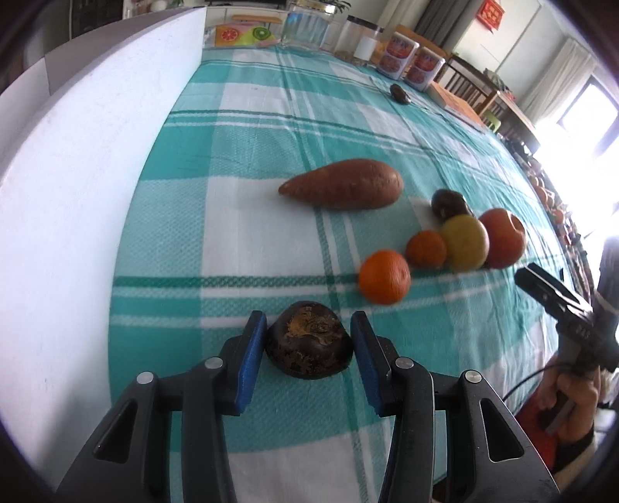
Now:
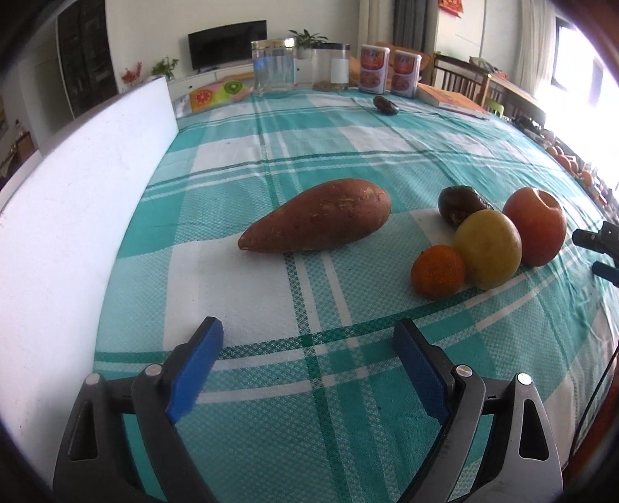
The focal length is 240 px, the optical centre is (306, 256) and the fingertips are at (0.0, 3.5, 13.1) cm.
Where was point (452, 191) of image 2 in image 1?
[447, 194]
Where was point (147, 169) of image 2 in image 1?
[174, 95]
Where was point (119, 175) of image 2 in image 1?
[154, 96]
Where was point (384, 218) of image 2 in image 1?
[396, 199]
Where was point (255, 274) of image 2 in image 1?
[289, 218]
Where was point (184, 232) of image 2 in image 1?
[219, 166]
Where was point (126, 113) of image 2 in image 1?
[172, 35]
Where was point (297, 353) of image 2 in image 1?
[323, 289]
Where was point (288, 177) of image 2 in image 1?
[314, 139]
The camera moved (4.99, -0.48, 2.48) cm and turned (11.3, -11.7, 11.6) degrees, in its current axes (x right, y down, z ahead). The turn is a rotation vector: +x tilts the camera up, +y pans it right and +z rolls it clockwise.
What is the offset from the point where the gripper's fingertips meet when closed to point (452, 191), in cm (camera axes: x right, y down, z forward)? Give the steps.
Match in image 1: (447, 194)
Lens distortion: large, but it mostly cancels out here
With the camera's turn undone = (447, 194) rotated by (-11.3, 11.7, -11.6) degrees = (501, 202)
Parallax in x = 501 - 452 = 49 px
Pixels from centre = 501 - 306 = 195 px
Depth = (focal length * move right - pixels from centre * move ahead) / parallax = (240 * 4.99 - 195 * 2.48) / 49 = (1197.6 - 483.6) / 49 = 714 / 49 = 14.6 cm
Right of the camera: about 10.6 cm
Down from the camera: about -4.7 cm
From the fingertips = (right, down, depth) - fingertips = (10.6, -4.7, 14.6) - (0.0, 3.5, 13.1) = (10.6, -8.2, 1.5) cm
Would closing now pinch that exact spot? no
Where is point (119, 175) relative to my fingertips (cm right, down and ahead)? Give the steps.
Match in image 1: (154, 96)
Lens distortion: too large to triangulate
Depth by eye: about 15.2 cm
Right of the camera: about -16.3 cm
Down from the camera: about -7.0 cm
From the fingertips = (right, down, depth) - fingertips = (-16.3, -7.0, 15.2) - (0.0, 3.5, 13.1) = (-16.3, -10.5, 2.1) cm
Would closing now pinch that exact spot? no
